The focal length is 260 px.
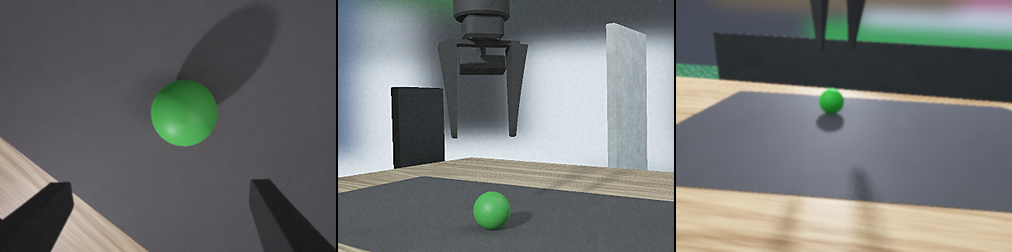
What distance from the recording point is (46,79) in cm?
21.6

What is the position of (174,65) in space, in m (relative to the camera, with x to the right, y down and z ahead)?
(0.005, -0.048, 0.204)

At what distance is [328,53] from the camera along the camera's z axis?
192mm

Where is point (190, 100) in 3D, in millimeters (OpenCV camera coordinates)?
(15, -17, 169)

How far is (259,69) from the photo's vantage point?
0.658ft

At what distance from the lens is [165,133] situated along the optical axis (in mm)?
179

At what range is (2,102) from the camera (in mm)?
226

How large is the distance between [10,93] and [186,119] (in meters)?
0.153

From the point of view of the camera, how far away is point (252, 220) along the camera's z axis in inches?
9.96

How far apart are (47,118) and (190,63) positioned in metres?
0.130

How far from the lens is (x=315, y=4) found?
7.11 inches

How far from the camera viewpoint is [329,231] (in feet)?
0.827

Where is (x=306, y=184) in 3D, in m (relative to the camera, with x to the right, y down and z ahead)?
(0.129, 0.054, 0.235)

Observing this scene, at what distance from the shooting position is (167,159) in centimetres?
23.5
